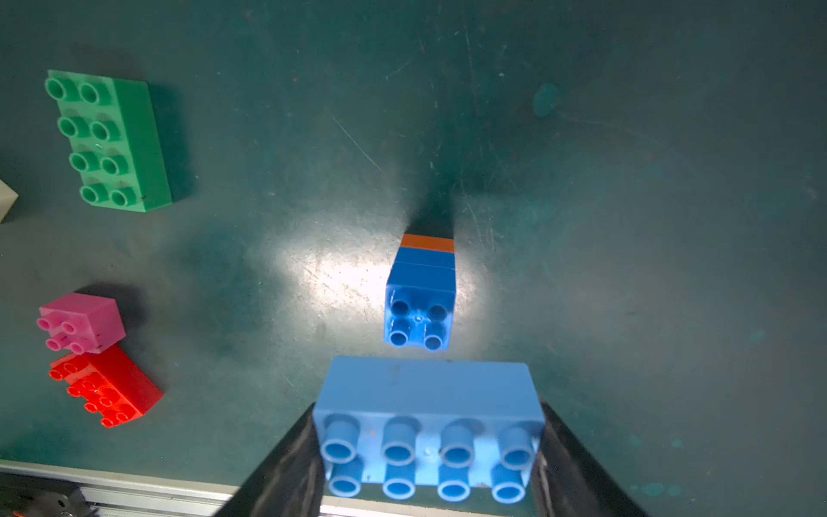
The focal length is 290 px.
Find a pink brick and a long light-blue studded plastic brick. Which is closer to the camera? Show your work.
Pink brick: at (82, 322), depth ≈ 19.9 cm
Long light-blue studded plastic brick: at (440, 424), depth ≈ 8.0 cm
Compare the depths: 8.0 < 19.9
Closer to the camera: long light-blue studded plastic brick
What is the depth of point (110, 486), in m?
0.30
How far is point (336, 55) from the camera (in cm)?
15.3
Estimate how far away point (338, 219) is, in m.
0.18
